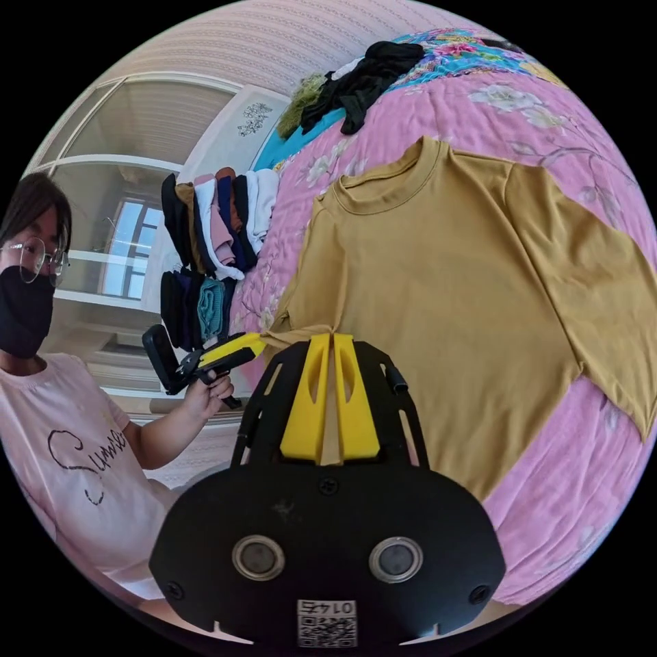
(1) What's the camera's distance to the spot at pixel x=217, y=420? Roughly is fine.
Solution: 155 centimeters, roughly.
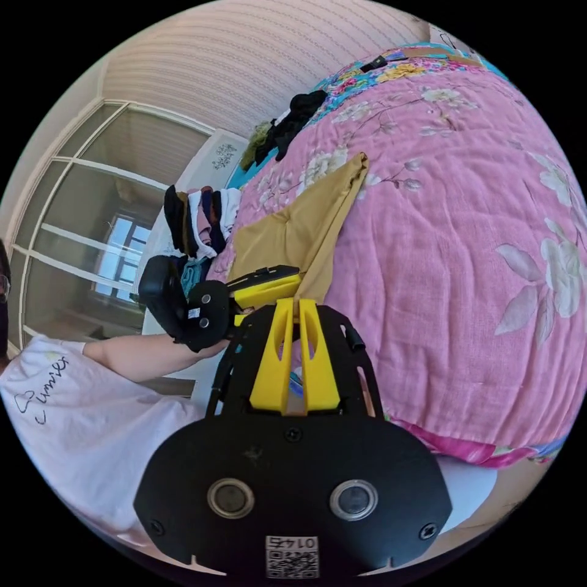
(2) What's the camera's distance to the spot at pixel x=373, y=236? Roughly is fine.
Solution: 20 centimeters, roughly.
